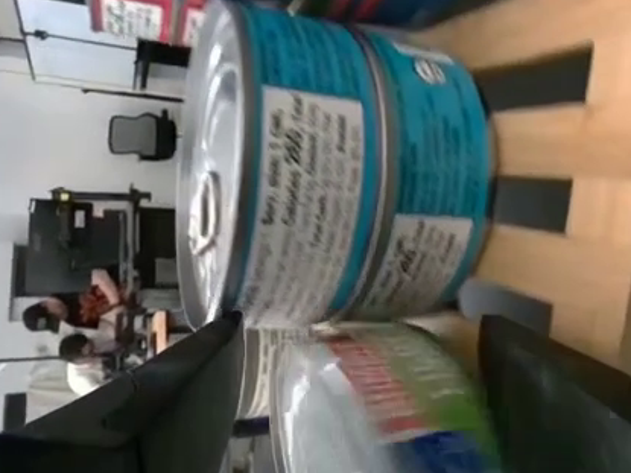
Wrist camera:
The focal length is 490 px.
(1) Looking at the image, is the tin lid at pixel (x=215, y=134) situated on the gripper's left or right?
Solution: left
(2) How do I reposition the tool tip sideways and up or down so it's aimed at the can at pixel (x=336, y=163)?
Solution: 7 millimeters to the left and 36 millimeters up
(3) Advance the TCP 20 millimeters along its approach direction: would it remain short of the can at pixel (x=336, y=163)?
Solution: no
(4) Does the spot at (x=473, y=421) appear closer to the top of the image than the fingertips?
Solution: no
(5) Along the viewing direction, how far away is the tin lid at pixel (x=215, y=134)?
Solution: 126 millimeters
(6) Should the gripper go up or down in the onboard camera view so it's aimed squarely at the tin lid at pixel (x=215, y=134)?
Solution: up
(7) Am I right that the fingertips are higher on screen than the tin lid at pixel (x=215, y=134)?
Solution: no
